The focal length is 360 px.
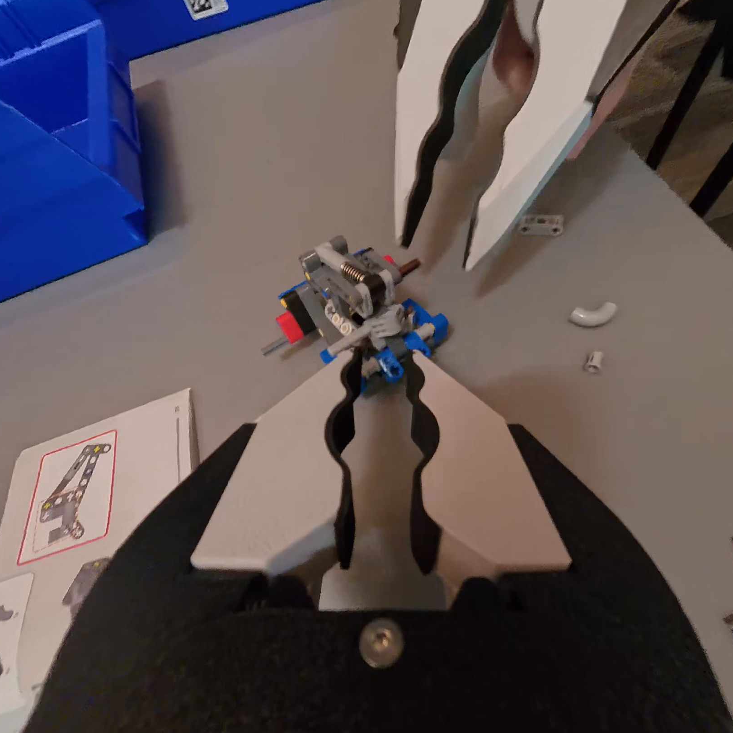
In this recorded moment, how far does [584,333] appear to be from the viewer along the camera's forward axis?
0.18 metres

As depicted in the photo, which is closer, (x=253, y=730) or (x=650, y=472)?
(x=253, y=730)

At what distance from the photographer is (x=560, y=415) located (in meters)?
0.16

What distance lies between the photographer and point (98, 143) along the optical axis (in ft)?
0.80

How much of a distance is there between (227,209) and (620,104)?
1.63m

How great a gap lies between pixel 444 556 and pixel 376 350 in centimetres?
10.8

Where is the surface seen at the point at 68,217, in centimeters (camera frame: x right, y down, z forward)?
(-17.9, -8.8, 23.9)

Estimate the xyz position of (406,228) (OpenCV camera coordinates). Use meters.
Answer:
(0.019, -0.060, 0.165)

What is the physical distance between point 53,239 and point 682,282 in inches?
14.36

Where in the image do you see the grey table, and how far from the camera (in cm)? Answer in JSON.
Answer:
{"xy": [251, 184], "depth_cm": 28.1}

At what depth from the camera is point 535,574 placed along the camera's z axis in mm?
59

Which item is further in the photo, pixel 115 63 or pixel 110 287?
pixel 115 63

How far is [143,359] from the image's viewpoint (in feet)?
0.75

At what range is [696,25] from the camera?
1.38 m

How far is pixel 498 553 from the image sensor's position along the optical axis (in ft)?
0.20

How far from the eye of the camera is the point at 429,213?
23.3cm

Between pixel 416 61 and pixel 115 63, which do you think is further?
pixel 115 63

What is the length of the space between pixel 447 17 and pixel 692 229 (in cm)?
16.0
